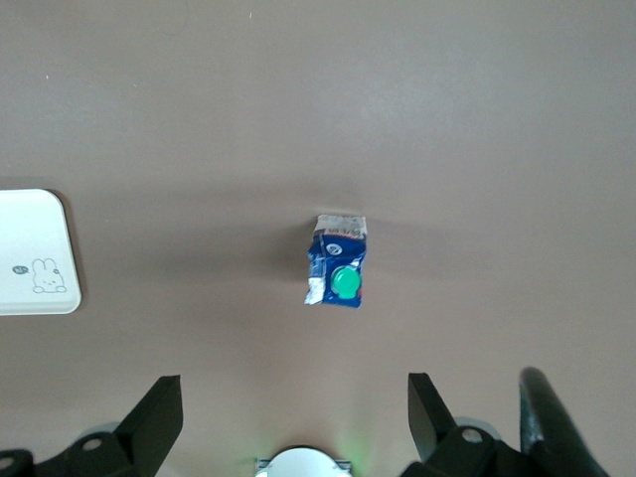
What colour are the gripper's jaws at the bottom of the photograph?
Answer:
The gripper's jaws are black.
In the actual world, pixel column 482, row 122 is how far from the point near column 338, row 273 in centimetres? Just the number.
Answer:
34.1
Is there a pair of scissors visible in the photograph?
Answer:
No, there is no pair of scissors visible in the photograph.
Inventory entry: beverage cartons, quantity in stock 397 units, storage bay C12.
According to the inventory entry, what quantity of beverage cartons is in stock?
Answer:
397 units
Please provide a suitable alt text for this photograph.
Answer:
A small carton lies on a plain surface beneath a robotic gripper, with part of a white object decorated with a rabbit drawing at the left edge.
